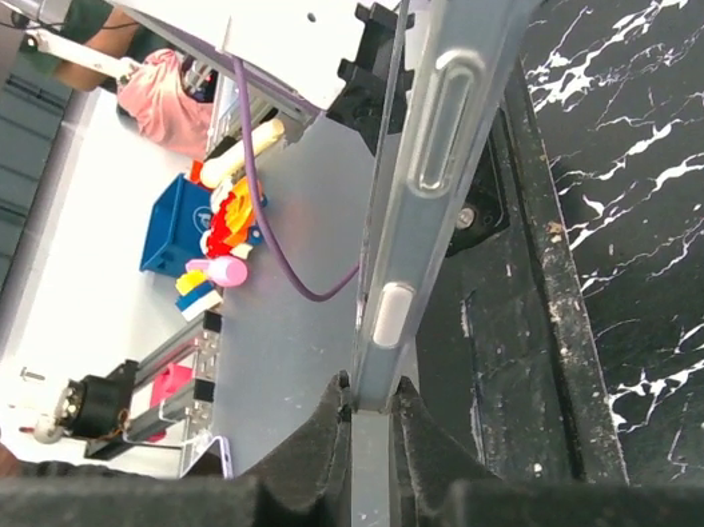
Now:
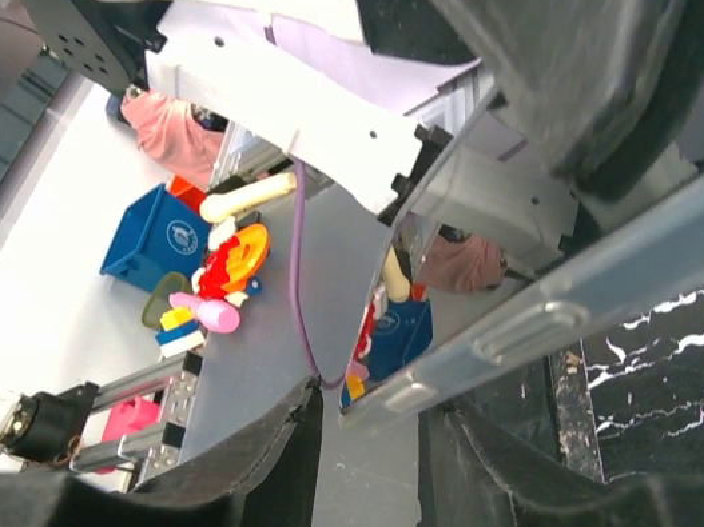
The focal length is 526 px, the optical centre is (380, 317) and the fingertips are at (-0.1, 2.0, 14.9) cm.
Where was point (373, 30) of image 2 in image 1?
out of view
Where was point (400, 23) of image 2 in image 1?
out of view
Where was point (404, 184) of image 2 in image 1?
[350, 70]
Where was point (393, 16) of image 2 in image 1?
out of view
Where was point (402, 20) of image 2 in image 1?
out of view
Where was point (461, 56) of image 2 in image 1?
out of view
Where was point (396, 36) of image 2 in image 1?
out of view
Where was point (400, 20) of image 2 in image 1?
out of view
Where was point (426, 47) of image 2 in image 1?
out of view
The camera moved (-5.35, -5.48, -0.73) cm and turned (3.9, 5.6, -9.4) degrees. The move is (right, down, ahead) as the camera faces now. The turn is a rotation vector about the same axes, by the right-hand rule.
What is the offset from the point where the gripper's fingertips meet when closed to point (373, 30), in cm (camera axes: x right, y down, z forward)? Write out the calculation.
Same point in image 1: out of view, so can't triangulate
Depth ≈ 23.8 cm
Right of the camera ≈ -0.3 cm
Down from the camera ≈ -13.2 cm
From the fingertips = (right, down, depth) - fingertips = (-0.3, -13.2, 23.8) - (-0.1, 2.0, 14.9) = (-0.2, -15.2, 8.9) cm
Between the fingers? no
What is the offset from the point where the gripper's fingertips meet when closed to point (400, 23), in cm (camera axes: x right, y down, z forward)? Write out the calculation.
Same point in image 1: out of view, so can't triangulate
Depth ≈ 22.7 cm
Right of the camera ≈ 0.9 cm
Down from the camera ≈ -12.9 cm
From the fingertips = (right, down, depth) - fingertips = (0.9, -12.9, 22.7) - (-0.1, 2.0, 14.9) = (1.0, -14.9, 7.8) cm
Between the fingers? no
